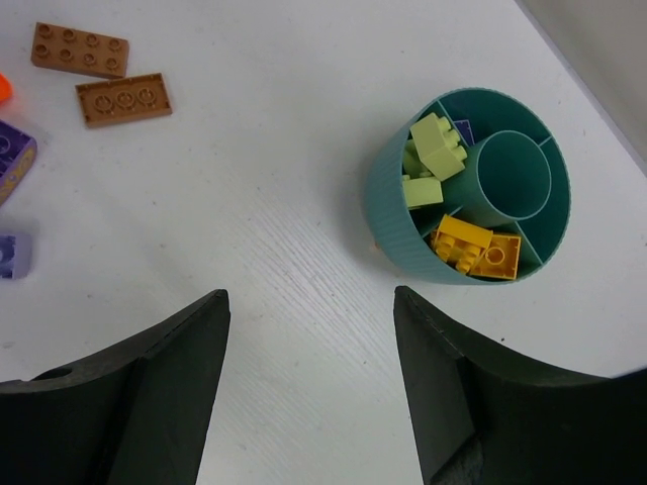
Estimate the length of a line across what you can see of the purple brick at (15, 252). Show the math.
Real size ≈ 3.2 cm
Edge pixels: (15, 232), (15, 278)
Apparent size = 278 - 232 = 46 px
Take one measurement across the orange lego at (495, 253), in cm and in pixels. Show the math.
Real size ≈ 3.1 cm
Edge pixels: (493, 276), (498, 234)
Apparent size = √((498 - 493)² + (276 - 234)²) = 42 px
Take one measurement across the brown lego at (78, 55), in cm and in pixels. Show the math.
Real size ≈ 3.4 cm
Edge pixels: (76, 73), (83, 31)
Apparent size = √((83 - 76)² + (73 - 31)²) = 43 px
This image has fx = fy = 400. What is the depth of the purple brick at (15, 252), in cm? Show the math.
Distance from the camera = focal length × real size / apparent size = 400 × 3.2 / 46 = 27.8 cm
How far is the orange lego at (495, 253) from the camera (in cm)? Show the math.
Distance from the camera = focal length × real size / apparent size = 400 × 3.1 / 42 = 29.5 cm
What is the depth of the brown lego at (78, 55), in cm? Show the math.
Distance from the camera = focal length × real size / apparent size = 400 × 3.4 / 43 = 31.6 cm
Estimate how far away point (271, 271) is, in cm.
33.6
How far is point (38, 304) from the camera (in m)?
0.287
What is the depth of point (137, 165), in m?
0.316
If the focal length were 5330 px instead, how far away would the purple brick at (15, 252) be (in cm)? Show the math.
Distance from the camera = focal length × real size / apparent size = 5330 × 3.2 / 46 = 370.8 cm
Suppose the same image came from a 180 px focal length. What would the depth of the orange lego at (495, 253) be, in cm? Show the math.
Distance from the camera = focal length × real size / apparent size = 180 × 3.1 / 42 = 13.3 cm
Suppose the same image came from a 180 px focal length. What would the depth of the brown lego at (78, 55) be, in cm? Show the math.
Distance from the camera = focal length × real size / apparent size = 180 × 3.4 / 43 = 14.2 cm
